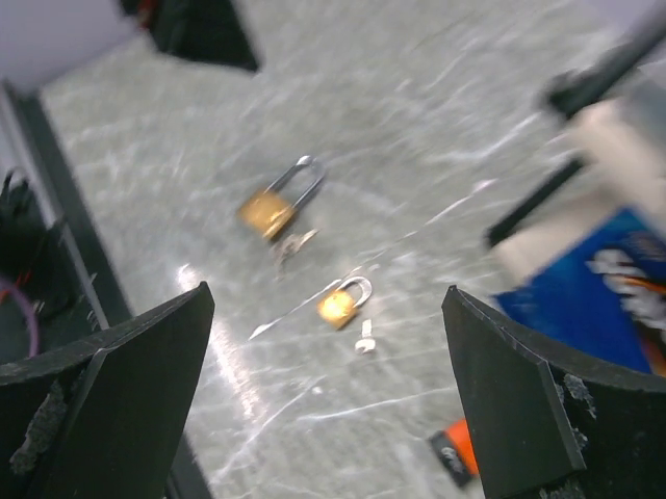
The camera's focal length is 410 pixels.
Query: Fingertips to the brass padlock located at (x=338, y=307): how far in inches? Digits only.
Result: 11.2
